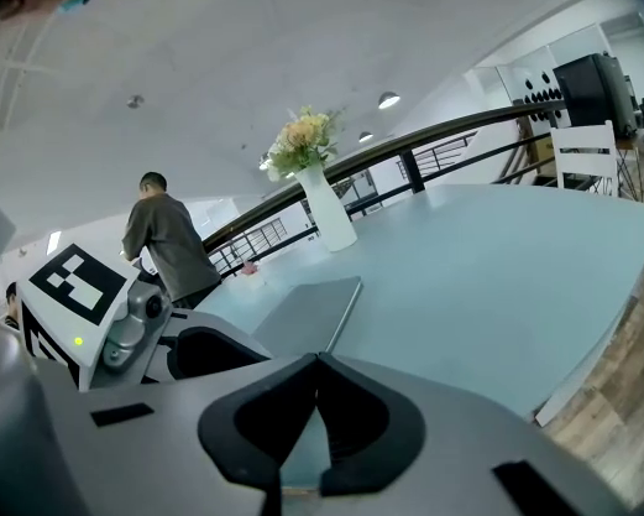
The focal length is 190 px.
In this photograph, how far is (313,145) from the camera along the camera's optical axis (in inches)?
15.29

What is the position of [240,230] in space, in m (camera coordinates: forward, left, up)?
(0.950, 0.437, 0.147)

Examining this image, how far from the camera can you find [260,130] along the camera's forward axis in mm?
3682

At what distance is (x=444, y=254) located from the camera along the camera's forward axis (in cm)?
26.0

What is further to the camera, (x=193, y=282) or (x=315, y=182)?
(x=193, y=282)

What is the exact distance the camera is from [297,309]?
0.295m

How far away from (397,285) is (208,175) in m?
4.606

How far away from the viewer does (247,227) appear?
948mm

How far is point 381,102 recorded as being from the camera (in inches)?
131.65

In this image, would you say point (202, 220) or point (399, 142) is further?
point (202, 220)

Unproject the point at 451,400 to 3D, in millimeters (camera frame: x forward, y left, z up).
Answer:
(50, -48, -53)

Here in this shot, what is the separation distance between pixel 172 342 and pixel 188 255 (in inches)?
35.07

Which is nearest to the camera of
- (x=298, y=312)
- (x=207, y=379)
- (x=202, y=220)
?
(x=207, y=379)

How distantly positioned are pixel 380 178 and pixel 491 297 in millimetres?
6923

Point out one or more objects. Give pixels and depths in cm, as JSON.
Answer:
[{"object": "standing person", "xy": [166, 246], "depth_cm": 75.6}, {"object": "dark railing", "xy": [446, 128], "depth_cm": 72.0}]

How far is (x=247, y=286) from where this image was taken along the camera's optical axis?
614mm

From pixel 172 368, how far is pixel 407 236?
1.406ft

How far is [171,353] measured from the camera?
0.361 ft
